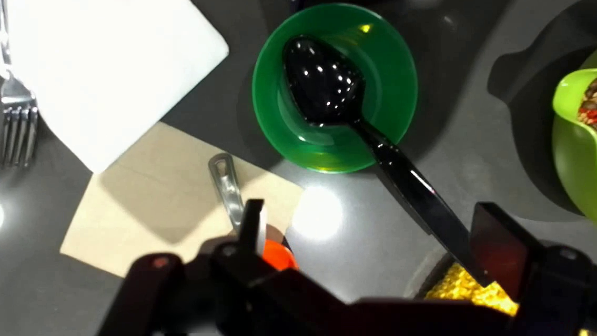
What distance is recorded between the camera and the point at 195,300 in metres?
0.11

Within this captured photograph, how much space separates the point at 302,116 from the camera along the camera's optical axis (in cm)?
31.2

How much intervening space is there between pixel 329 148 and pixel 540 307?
9.67 inches

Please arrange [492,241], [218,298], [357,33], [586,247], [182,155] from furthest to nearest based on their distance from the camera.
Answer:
[586,247] → [182,155] → [357,33] → [492,241] → [218,298]

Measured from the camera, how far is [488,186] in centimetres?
34.6

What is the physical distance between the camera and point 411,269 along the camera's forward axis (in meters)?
0.35

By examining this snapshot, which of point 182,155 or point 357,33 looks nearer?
point 357,33

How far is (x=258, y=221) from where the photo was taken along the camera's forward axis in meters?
0.13

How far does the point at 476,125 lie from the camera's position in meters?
0.34

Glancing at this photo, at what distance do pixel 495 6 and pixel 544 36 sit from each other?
52 millimetres

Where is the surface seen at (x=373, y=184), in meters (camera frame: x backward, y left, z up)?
(-0.340, -0.066, -0.014)

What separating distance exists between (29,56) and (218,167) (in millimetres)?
172

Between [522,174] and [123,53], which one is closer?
[123,53]

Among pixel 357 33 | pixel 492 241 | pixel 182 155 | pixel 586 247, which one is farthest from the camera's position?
pixel 586 247

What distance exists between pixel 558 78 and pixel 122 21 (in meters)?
0.37

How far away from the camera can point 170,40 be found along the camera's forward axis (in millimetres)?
315

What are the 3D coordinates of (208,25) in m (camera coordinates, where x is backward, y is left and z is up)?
(-0.316, 0.074, 0.116)

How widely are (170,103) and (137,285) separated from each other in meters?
0.25

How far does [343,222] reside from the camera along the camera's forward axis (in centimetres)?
34.2

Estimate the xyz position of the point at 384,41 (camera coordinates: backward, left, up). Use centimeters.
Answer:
(-29.2, -6.5, 9.5)

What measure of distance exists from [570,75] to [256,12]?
234 mm

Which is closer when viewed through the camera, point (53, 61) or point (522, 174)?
point (53, 61)

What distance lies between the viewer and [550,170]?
1.143ft
